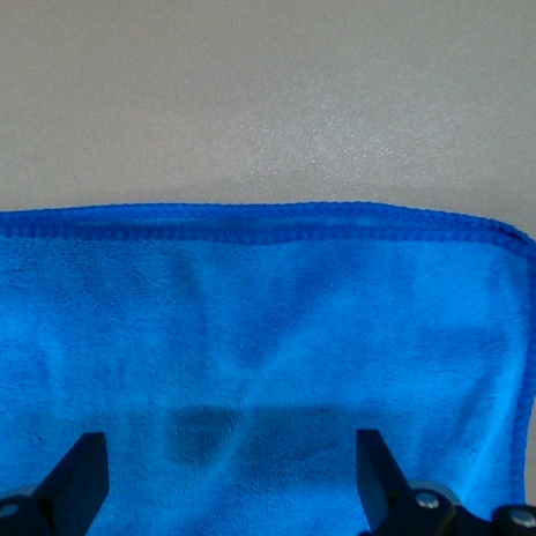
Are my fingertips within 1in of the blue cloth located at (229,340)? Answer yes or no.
No.

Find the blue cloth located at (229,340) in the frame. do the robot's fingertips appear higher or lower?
Lower.

